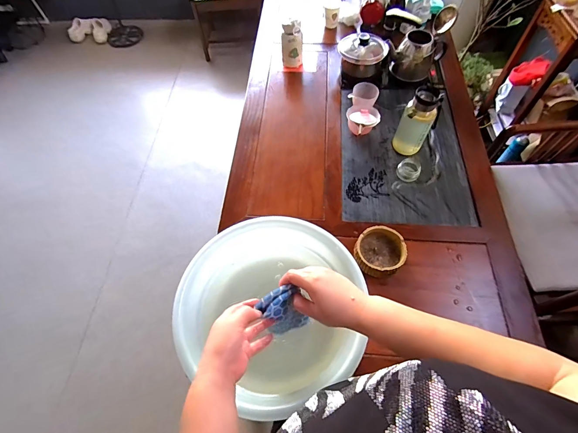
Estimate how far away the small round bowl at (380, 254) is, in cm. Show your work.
Edges: (353, 251), (407, 251)
Actual span: about 13.6 cm
Span in pixels = 407 - 353 = 54 px
Focal length: about 300 px
Distance = focal length * actual span / span in pixels = 300 * 13.6 / 54 = 75.6 cm
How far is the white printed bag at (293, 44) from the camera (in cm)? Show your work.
Edges: (291, 17), (292, 71)
Actual span: about 19.2 cm
Span in pixels = sqrt((292 - 291)^2 + (71 - 17)^2) = 54 px
Distance = focal length * actual span / span in pixels = 300 * 19.2 / 54 = 106.7 cm
